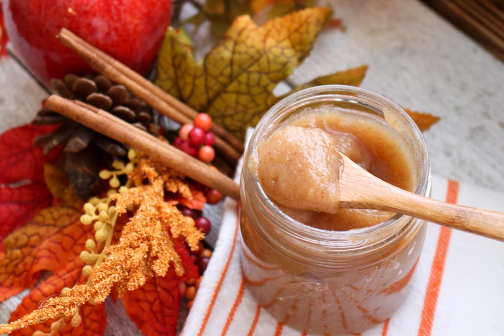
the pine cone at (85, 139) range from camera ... 366 millimetres.
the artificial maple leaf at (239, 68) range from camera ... 383 millimetres.
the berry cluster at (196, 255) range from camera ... 373 millimetres.
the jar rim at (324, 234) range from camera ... 298 millimetres.
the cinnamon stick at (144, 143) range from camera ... 358 millimetres.
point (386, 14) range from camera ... 472 millimetres.
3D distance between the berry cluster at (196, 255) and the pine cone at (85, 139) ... 75 millimetres.
